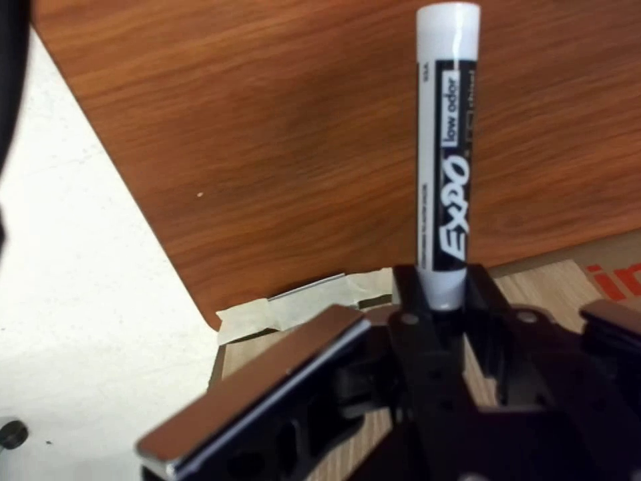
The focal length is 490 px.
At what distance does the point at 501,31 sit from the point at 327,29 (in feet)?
0.26

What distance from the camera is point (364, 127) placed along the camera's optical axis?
24.1cm

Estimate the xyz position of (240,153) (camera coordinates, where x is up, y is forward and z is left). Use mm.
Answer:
(44, 251, 40)

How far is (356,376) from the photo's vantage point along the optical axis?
4.62 inches

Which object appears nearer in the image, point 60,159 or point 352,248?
point 352,248

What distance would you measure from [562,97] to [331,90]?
112mm

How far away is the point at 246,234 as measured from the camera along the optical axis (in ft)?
0.90

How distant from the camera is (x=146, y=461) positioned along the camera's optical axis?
0.08m

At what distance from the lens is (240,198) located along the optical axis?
0.865 feet

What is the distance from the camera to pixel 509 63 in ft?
0.73

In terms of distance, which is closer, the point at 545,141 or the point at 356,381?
the point at 356,381

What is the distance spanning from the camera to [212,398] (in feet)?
0.32

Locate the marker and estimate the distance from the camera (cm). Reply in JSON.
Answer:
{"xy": [445, 161], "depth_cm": 13.5}

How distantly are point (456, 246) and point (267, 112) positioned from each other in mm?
133

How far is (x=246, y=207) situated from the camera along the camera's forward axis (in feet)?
0.87

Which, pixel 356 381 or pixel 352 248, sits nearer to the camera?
pixel 356 381

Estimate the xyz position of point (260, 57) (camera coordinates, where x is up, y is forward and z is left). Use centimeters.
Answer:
(8.3, 22.7, 2.7)

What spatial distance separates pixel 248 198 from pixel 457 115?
0.500 feet
